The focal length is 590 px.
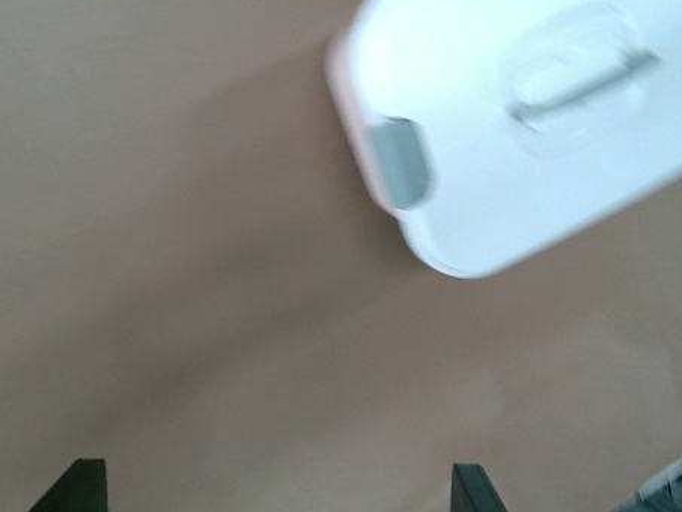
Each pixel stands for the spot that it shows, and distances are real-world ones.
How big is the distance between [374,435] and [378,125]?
385 mm

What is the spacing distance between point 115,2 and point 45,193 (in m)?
0.17

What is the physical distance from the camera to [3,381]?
508 mm

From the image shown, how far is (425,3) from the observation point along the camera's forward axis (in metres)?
0.40

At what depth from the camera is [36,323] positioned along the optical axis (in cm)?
50.4

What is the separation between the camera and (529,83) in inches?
17.64

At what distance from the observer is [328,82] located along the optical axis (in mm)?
533

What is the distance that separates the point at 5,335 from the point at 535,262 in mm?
552

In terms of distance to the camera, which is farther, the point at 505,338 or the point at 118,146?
the point at 505,338

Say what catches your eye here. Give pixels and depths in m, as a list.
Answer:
- box (539,83): 0.451 m

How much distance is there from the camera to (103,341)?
0.53 m

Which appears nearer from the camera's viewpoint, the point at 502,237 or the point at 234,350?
the point at 502,237

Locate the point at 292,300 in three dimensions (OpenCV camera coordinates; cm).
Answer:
(-4.8, 4.4, 58.2)

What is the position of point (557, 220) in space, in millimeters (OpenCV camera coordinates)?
(181, -30, 496)

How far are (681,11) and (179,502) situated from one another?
0.65m

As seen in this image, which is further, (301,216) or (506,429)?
(506,429)

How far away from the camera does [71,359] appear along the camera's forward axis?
1.716 feet

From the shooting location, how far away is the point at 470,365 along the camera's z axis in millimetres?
686
